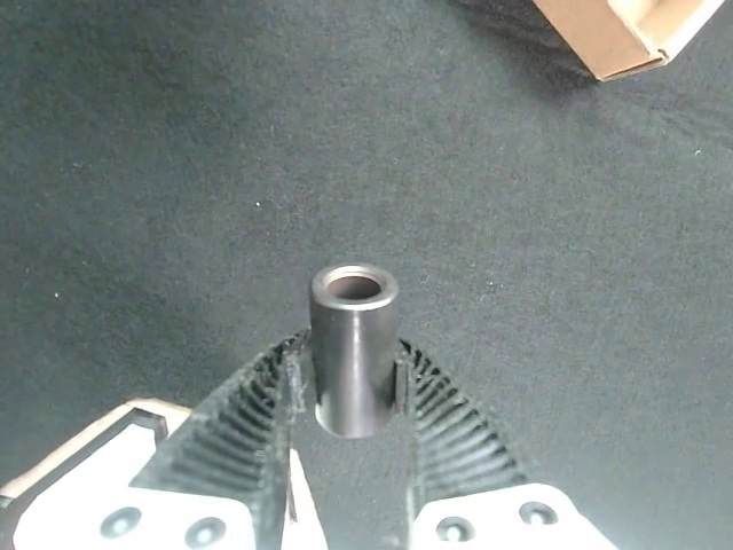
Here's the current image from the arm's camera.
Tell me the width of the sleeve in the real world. 0.020 metres
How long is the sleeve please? 0.041 metres
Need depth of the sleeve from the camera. 0.111 metres
